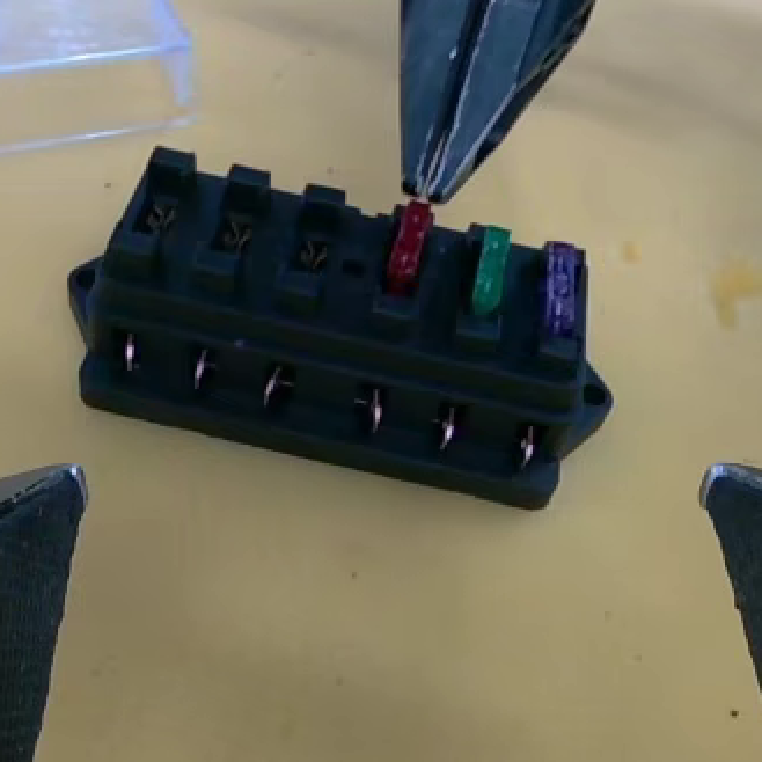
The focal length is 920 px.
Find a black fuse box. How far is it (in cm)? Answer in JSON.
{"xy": [244, 311], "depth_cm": 17.2}
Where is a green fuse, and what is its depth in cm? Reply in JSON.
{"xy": [496, 239], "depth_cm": 17.7}
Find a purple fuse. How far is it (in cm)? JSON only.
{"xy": [563, 258], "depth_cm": 18.1}
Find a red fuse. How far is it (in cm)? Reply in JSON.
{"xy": [404, 265], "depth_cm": 17.4}
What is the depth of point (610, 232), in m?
0.234
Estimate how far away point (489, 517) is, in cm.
18.6
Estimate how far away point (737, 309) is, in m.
0.228
